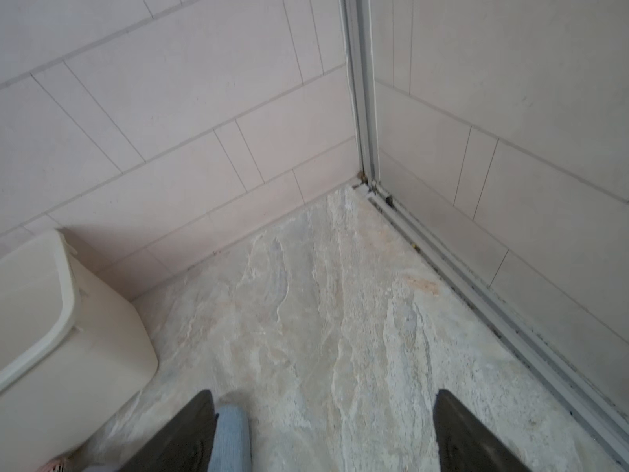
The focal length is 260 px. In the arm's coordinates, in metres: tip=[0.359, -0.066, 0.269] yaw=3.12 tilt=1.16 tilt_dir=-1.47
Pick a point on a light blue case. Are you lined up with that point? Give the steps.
Light blue case: at (232, 433)
Where the gripper would land if lowered vertically: (382, 454)
Error right in the image ≈ -0.167 m
Error up in the image ≈ 0.017 m
Image right, in the arm's axes = (cos(yaw), sin(yaw)) = (cos(3.12), sin(3.12)) = (-1.000, 0.022)
Image up, in the arm's axes = (-sin(yaw), cos(yaw)) = (-0.022, -1.000)
Move = error right × image right + error up × image up = -0.167 × (-1.000, 0.022) + 0.017 × (-0.022, -1.000) = (0.167, -0.021) m
Target = tip + move = (0.359, -0.066) + (0.167, -0.021) = (0.526, -0.087) m
Length of the move = √(0.167² + (-0.021)²) = 0.168 m
Lined up (within 0.02 m)? 0.168 ≥ 0.02, so no
